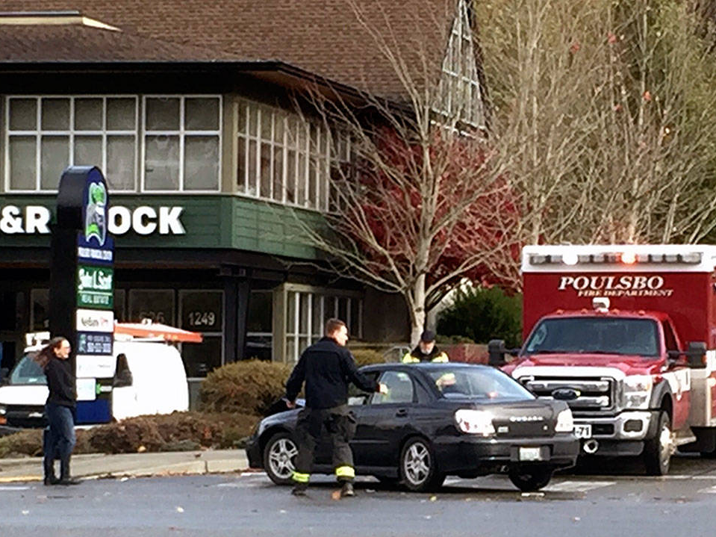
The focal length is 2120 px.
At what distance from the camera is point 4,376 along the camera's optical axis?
126ft

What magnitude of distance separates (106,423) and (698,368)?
9.53m

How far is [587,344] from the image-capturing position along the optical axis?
27.0 meters

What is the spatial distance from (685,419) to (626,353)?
158cm

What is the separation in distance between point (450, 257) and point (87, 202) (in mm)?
18890

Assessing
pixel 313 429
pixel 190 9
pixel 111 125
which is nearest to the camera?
pixel 313 429

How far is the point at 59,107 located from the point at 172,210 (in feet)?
10.8

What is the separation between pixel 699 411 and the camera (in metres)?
28.0

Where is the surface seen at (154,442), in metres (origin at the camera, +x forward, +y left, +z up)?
(30.63, 2.93, -2.51)

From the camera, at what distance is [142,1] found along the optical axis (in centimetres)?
5218

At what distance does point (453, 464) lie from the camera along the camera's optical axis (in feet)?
75.3

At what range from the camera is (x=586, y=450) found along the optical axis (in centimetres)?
2564

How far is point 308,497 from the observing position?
74.5ft

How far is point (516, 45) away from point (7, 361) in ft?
45.2

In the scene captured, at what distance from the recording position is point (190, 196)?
139 ft

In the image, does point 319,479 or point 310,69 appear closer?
point 319,479

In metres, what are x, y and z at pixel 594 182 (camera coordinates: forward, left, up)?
(49.26, -5.49, 1.99)

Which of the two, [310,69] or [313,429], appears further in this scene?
[310,69]

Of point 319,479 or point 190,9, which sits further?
point 190,9

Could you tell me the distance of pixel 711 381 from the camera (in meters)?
28.1

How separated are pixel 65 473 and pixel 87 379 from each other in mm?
4585

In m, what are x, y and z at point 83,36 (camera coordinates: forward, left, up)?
(44.01, 5.70, 4.81)

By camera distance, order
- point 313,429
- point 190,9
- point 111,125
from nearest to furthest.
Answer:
point 313,429 < point 111,125 < point 190,9
